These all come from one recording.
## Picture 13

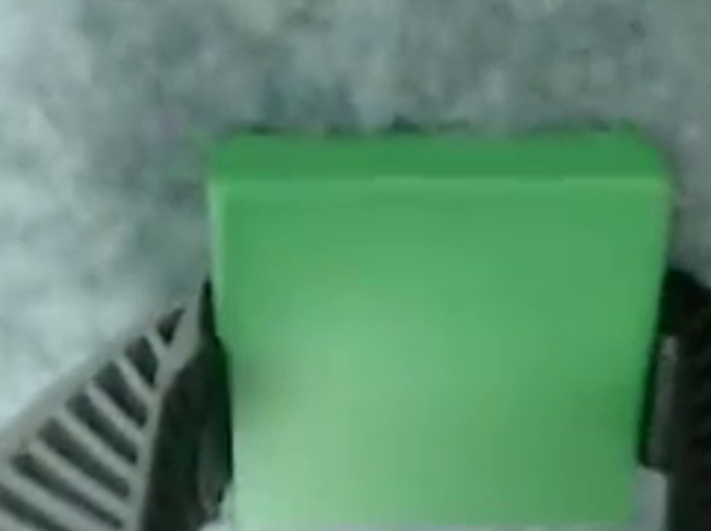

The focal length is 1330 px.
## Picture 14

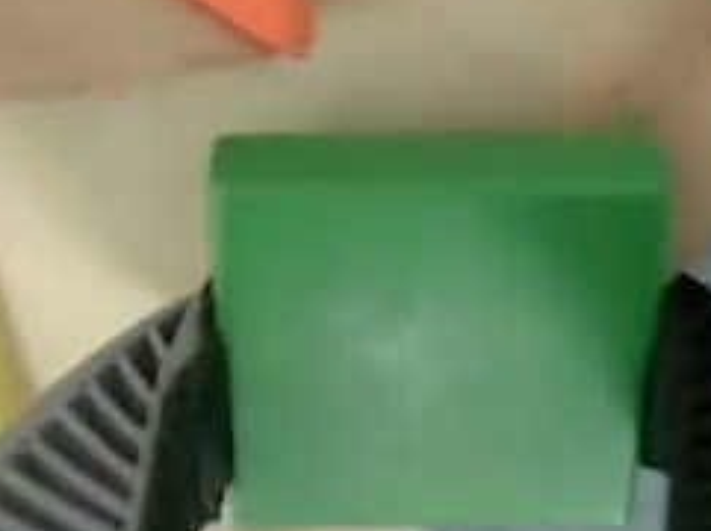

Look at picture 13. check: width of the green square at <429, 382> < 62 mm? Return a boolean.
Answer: true
